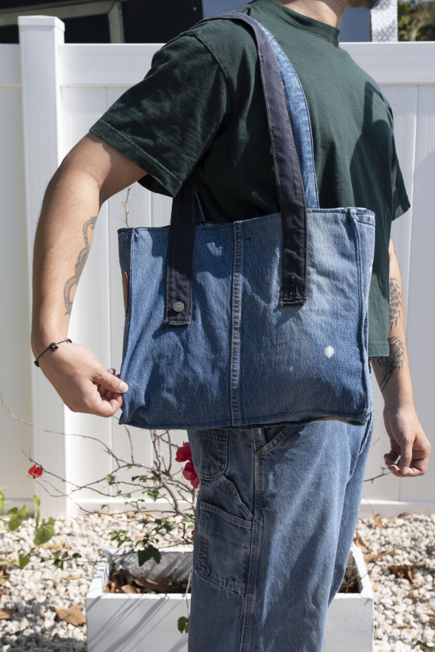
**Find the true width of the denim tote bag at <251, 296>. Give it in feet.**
1.3

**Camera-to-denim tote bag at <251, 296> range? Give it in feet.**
4.6

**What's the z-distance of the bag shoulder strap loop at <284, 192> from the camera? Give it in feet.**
4.6

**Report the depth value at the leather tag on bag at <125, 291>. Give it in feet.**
4.7

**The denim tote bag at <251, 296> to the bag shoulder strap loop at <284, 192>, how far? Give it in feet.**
0.6

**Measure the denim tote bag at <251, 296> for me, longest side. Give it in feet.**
2.0

